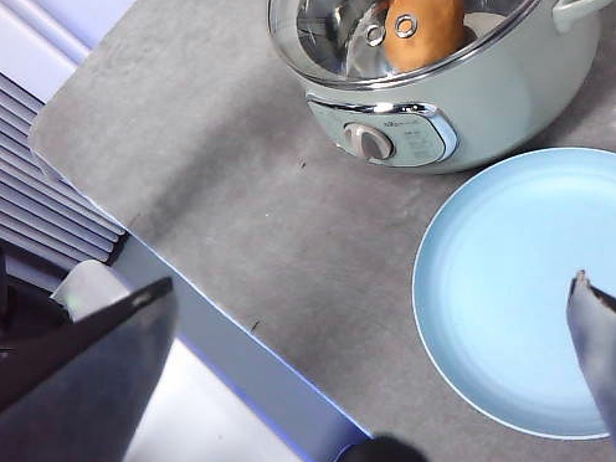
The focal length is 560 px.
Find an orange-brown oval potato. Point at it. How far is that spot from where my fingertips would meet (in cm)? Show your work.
Where the fingertips would meet: at (374, 292), depth ≈ 13.4 cm
Orange-brown oval potato: at (422, 18), depth ≈ 42.7 cm
Ahead = object depth − fingertip depth = 42.7 − 13.4 = 29.3 cm
Right of the fingertips ≈ 3.6 cm
Down from the fingertips ≈ -15.3 cm
Straight-line distance = √(ahead² + right² + down²) = √(29.3² + 3.6² + (-15.3)²) = 33.2 cm
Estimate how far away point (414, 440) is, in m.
0.384
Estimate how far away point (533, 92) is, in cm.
39.2
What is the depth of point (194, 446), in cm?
46.1
